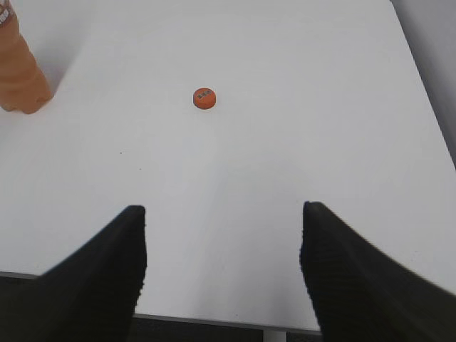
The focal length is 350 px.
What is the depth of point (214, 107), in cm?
45.8
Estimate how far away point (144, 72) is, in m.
0.489
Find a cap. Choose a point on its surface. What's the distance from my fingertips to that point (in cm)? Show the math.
Where the fingertips would meet: pixel (226, 231), depth ≈ 12.1 cm
Cap: pixel (204, 97), depth ≈ 45.1 cm
Ahead = object depth - fingertip depth = 45.1 - 12.1 = 33.0 cm
Right of the fingertips ≈ -3.1 cm
Down from the fingertips ≈ -10.4 cm
Straight-line distance = sqrt(ahead^2 + right^2 + down^2) = sqrt(33.0^2 + (-3.1)^2 + (-10.4)^2) = 34.7 cm
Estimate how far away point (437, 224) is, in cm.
37.7
